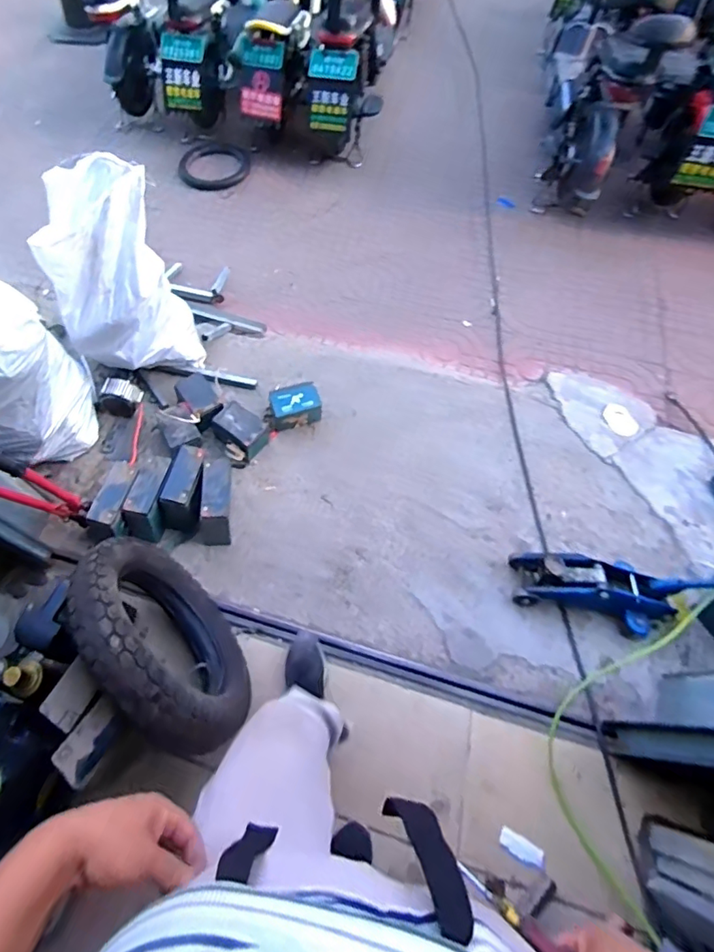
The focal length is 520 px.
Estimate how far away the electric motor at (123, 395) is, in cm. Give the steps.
Opposite edges: (98, 397), (143, 397)
True size: about 14.3 cm
Size in pixels = 143 - 98 = 45 px
Depth = focal length * true size / size in pixels = 520 * 14.3 / 45 = 165.2 cm
